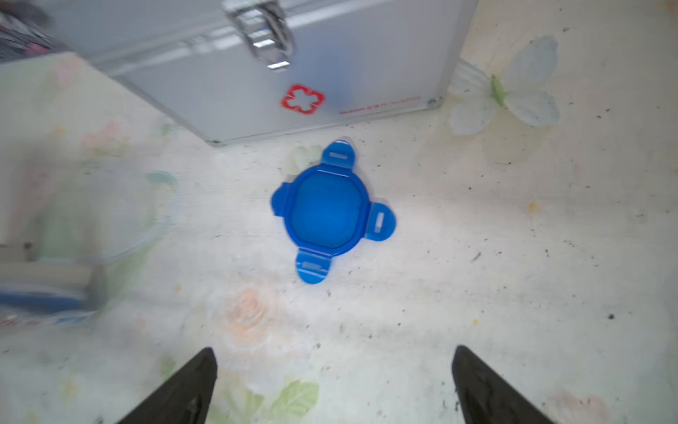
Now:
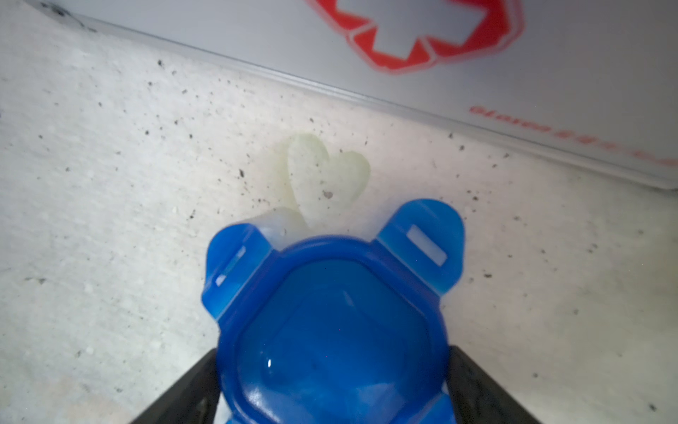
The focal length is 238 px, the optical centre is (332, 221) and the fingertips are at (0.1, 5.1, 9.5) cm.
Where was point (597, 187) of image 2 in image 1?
[407, 118]
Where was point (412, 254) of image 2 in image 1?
[335, 160]
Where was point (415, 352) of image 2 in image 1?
[352, 193]
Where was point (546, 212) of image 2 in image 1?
[391, 134]
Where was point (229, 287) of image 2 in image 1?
[281, 204]
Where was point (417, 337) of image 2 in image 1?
[350, 188]
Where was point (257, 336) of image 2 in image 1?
[295, 212]
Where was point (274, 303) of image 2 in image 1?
[300, 197]
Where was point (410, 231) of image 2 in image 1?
[330, 154]
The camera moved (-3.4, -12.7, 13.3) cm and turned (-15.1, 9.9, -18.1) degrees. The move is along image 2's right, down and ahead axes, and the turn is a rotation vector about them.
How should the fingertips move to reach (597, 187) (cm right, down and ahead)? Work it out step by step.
In image 1: (407, 118)
Lens distortion: small
Corrected for the turn = (407, 118) rotated by (15.1, -9.9, 18.1) degrees = (413, 68)
Disparity in x = 413 − 597 = -184 px
Pixels from centre = 413 − 332 = 81 px
Depth = (focal length × move right − pixels from centre × move ahead) ÷ disparity = (238 × (-3.4) − 81 × 13.3) ÷ (-184) = (-809.2 − 1077.3) ÷ (-184) = -1886.5 ÷ (-184) = 10.3 cm
Right of the camera = (x − centre x) × depth ÷ focal length = (597 − 332) × 10.3 ÷ 238 = 11.5 cm
Down from the camera = (y − centre y) × depth ÷ focal length = (187 − 221) × 10.3 ÷ 238 = -1.5 cm
Offset = (right, down, depth) − fingertips = (11.5, -1.5, 10.3) − (0.1, 5.1, 9.5) = (11.4, -6.6, 0.8) cm
Would closing now pinch that exact spot? no
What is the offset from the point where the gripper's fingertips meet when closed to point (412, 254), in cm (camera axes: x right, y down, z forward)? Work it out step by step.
In image 1: (335, 160)
Lens distortion: small, but non-square pixels can throw off triangulation
Estimated depth ≈ 8.7 cm
Right of the camera = (x − centre x) × depth ÷ focal length = (412 − 332) × 8.7 ÷ 238 = 2.9 cm
Down from the camera = (y − centre y) × depth ÷ focal length = (254 − 221) × 8.7 ÷ 238 = 1.2 cm
Offset = (right, down, depth) − fingertips = (2.9, 1.2, 8.7) − (0.1, 5.1, 9.5) = (2.8, -3.9, -0.8) cm
Would closing now pinch that exact spot? no
